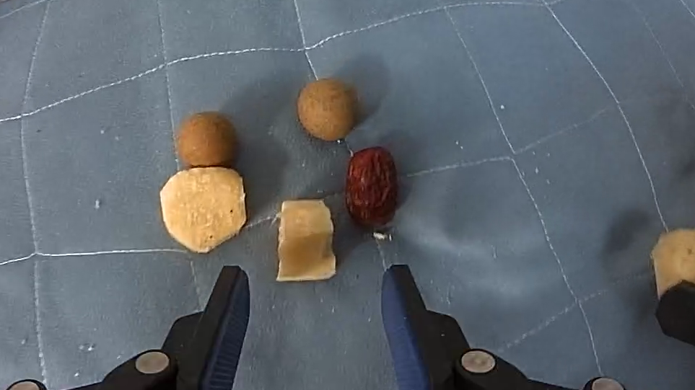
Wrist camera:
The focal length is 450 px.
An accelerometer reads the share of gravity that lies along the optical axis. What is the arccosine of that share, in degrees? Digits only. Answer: 20
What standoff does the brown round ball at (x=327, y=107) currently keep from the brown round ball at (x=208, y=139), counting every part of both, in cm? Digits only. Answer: 2.4
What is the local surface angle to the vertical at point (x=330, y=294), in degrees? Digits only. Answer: 90
